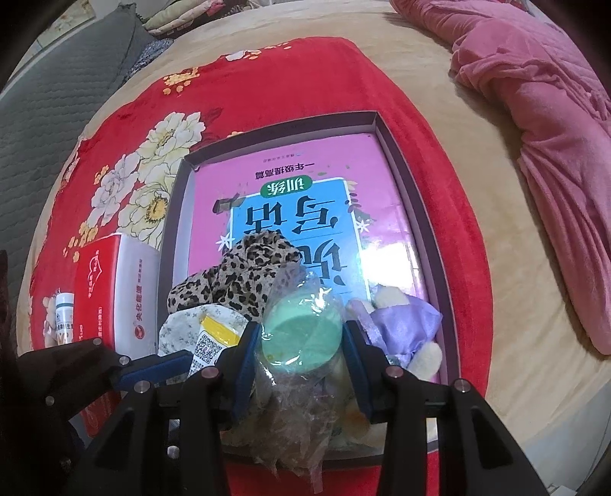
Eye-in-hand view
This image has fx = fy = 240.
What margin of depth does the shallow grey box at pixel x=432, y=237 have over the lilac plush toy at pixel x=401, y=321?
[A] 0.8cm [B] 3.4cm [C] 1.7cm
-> B
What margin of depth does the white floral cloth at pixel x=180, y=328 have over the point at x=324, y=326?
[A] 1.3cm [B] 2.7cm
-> B
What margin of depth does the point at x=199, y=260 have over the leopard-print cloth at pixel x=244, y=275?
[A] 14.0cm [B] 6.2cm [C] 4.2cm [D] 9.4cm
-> B
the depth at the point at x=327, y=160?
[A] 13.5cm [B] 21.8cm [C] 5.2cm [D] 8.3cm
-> B
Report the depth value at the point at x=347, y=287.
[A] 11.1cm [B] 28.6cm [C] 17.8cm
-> C
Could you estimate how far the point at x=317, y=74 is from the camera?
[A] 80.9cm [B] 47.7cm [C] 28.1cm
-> C
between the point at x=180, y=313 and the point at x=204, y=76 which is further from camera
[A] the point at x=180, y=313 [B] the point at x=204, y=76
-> B
